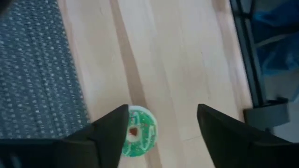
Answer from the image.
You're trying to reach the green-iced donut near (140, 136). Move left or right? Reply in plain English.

The green-iced donut near (140, 136) lies to the gripper's left.

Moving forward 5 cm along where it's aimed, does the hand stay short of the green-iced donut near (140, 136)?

No.

